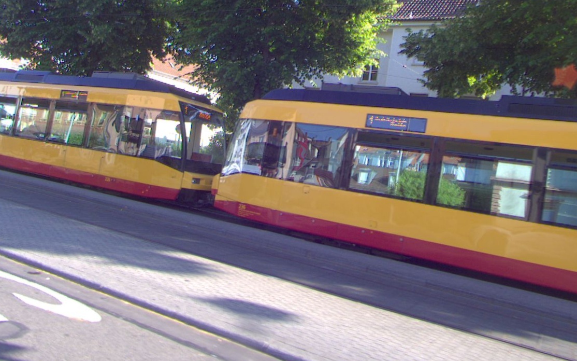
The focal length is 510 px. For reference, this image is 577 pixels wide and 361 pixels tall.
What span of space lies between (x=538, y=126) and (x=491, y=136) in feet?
2.54

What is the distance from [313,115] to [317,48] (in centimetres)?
796

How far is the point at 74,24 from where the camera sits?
2351cm

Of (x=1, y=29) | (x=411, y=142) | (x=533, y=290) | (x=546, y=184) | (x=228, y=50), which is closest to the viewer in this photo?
(x=546, y=184)

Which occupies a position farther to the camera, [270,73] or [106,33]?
[106,33]

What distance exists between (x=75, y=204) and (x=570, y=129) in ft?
33.4

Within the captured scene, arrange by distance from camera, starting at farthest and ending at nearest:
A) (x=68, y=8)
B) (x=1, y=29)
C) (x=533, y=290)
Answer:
(x=1, y=29) > (x=68, y=8) > (x=533, y=290)

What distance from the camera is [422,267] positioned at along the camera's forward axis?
10.5 m

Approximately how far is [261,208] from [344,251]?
232 centimetres

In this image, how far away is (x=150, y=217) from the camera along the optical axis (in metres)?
11.2

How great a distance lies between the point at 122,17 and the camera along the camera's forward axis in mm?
21438

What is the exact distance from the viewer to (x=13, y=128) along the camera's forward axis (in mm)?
16399

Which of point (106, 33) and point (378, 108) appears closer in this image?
point (378, 108)

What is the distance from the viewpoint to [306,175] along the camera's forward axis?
1113 cm

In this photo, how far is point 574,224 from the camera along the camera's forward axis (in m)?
8.49

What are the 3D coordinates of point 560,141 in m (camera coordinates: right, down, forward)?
(4.62, -0.64, 8.72)

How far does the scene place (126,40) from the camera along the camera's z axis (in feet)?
70.8

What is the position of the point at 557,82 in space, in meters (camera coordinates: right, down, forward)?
(6.49, -2.26, 12.28)

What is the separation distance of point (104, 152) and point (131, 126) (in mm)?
1113

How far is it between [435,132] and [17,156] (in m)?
13.1

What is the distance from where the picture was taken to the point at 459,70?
15705mm

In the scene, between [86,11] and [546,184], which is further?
[86,11]

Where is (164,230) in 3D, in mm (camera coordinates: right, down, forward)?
(-2411, 921, 9969)
